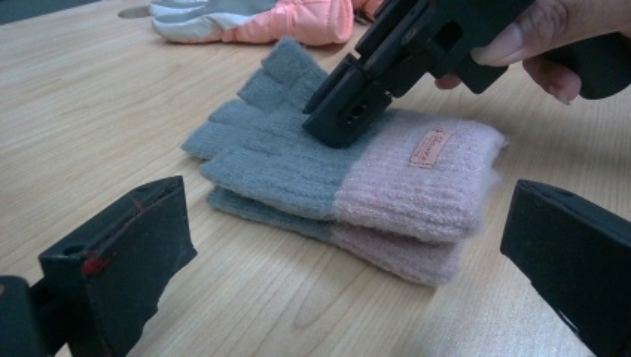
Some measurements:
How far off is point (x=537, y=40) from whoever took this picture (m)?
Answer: Around 0.126 metres
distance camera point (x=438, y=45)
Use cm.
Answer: Around 11.7 centimetres
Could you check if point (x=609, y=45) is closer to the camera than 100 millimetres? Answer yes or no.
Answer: No
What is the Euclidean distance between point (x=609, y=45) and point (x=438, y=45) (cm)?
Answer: Around 9.0 centimetres
